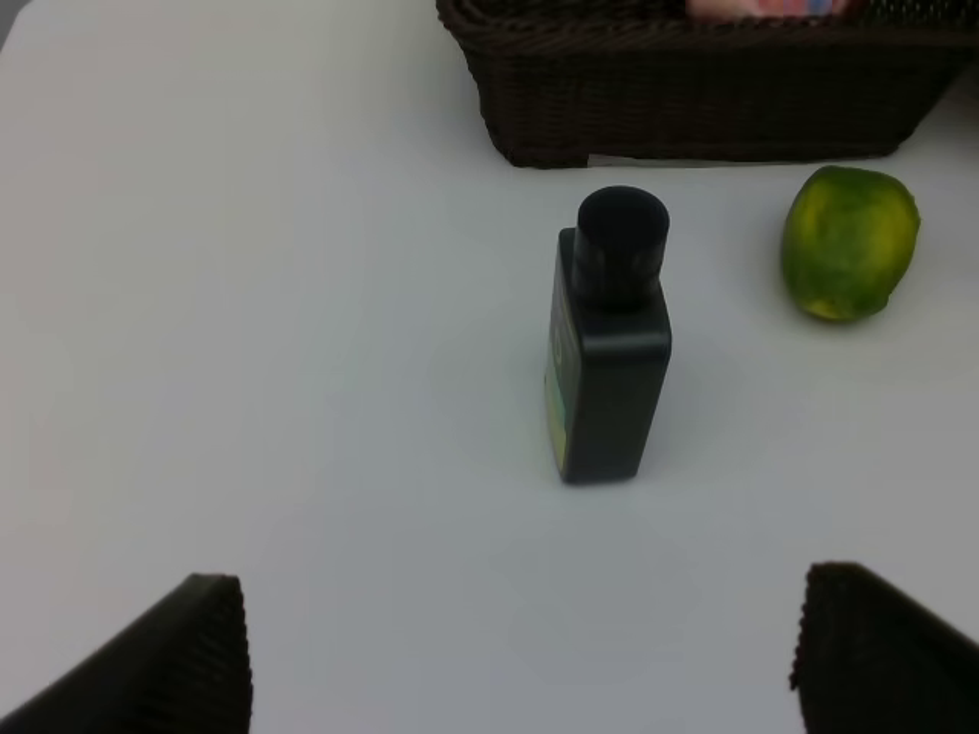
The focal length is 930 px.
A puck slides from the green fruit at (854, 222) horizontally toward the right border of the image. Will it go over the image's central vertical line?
no
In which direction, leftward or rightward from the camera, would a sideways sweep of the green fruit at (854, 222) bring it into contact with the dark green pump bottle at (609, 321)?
leftward
